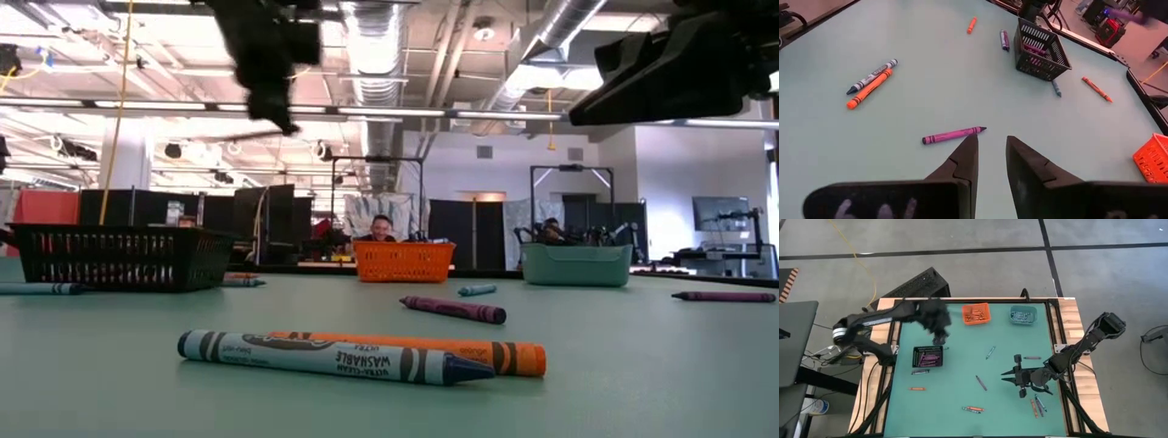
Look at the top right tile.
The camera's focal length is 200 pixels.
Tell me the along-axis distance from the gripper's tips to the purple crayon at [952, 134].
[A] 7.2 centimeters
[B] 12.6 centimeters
B
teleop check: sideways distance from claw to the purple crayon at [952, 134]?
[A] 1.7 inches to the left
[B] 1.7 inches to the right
A
